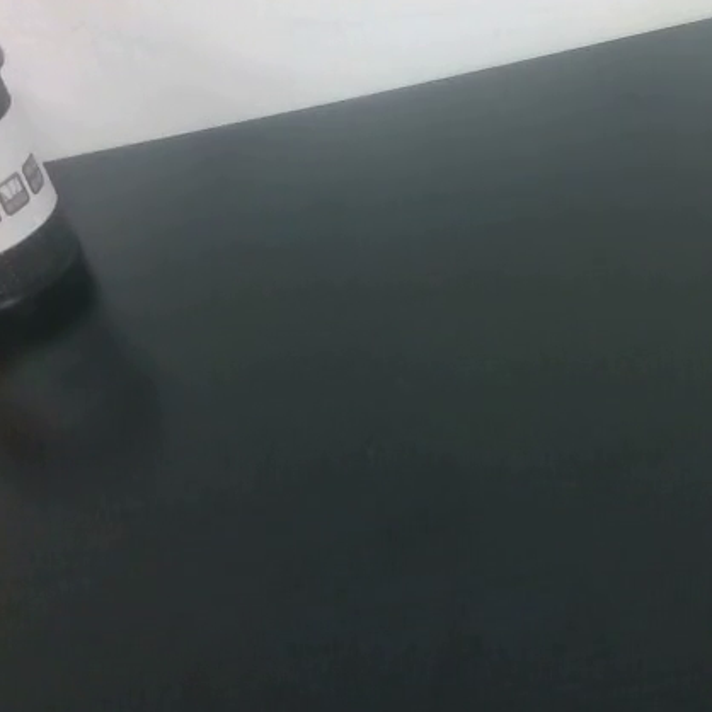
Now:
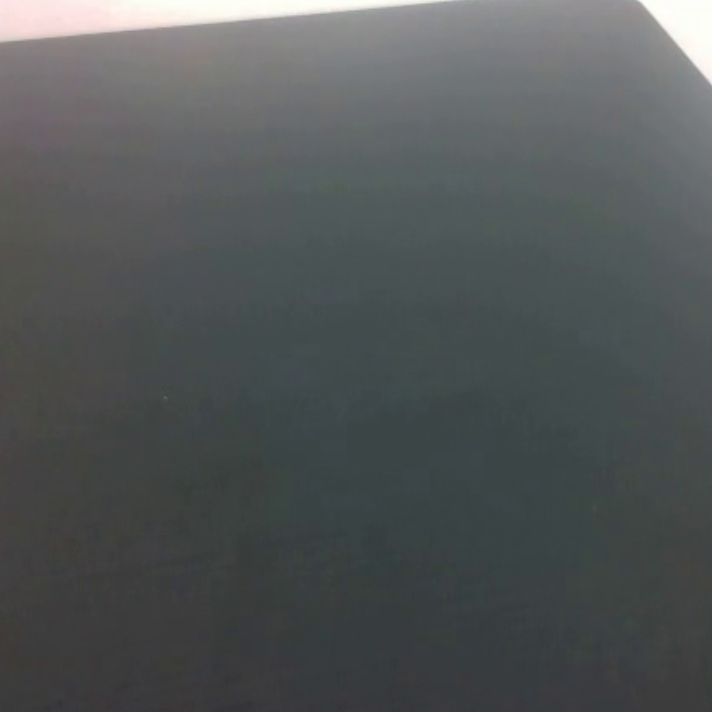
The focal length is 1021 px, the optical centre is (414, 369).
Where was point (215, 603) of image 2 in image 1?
[433, 674]
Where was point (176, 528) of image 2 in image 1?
[392, 602]
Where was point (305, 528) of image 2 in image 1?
[513, 599]
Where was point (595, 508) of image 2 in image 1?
out of view
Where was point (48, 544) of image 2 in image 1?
[278, 619]
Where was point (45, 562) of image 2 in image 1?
[277, 637]
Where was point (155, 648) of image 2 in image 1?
out of view
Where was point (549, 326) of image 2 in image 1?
out of view
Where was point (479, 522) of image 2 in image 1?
[687, 589]
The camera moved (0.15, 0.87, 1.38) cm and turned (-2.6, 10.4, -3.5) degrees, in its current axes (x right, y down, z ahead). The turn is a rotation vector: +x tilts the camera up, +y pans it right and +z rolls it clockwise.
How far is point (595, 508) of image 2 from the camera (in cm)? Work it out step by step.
Match in image 1: out of view, so can't triangulate
Depth by eye ≈ 31.0 cm
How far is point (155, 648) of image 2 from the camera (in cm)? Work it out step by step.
Match in image 1: out of view, so can't triangulate
Depth by eye ≈ 27.2 cm
